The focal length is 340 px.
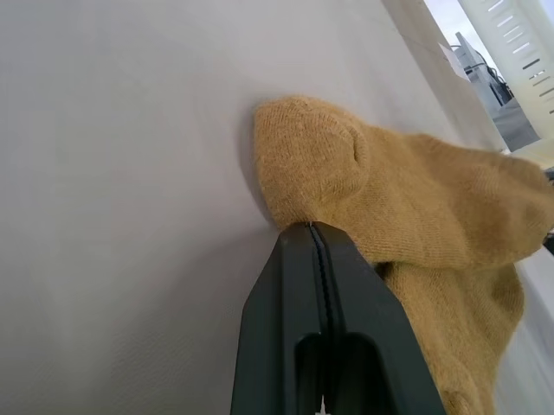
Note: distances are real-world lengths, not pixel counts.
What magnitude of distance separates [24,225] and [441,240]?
0.427 ft

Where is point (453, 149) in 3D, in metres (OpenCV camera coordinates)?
(0.092, -0.032, 0.180)

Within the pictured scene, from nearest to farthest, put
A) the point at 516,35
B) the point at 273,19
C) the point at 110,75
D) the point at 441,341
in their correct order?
1. the point at 110,75
2. the point at 441,341
3. the point at 273,19
4. the point at 516,35

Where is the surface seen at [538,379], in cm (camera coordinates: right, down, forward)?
(16.1, 10.5, 20.9)

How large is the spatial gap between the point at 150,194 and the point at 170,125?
23 mm

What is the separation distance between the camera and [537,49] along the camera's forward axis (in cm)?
30.1

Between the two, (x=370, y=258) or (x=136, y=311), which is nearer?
(x=136, y=311)

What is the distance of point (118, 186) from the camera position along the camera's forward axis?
0.248 feet

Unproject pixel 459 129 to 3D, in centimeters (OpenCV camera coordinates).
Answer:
(18.5, -8.2, 34.7)

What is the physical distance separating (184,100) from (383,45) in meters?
0.237

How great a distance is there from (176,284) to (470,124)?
42.4 cm

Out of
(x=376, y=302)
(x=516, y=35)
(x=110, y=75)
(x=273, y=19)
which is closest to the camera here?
(x=376, y=302)

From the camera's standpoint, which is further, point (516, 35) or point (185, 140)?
point (516, 35)

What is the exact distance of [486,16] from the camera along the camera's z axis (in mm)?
323

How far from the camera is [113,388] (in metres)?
0.062

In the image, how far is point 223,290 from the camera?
0.081 metres

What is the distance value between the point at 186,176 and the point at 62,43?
0.141 feet

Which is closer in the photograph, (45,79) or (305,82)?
(45,79)

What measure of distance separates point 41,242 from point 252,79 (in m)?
0.086

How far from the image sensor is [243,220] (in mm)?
93

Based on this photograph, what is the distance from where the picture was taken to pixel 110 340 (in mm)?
64

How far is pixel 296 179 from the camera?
3.89 inches

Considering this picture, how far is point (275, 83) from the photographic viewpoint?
5.10 inches
